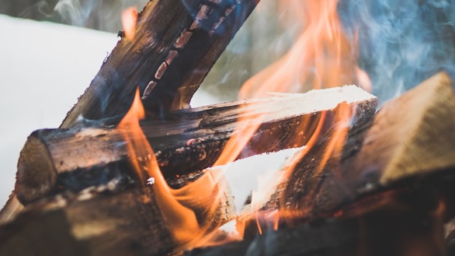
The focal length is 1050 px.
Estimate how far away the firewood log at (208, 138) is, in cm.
95.0
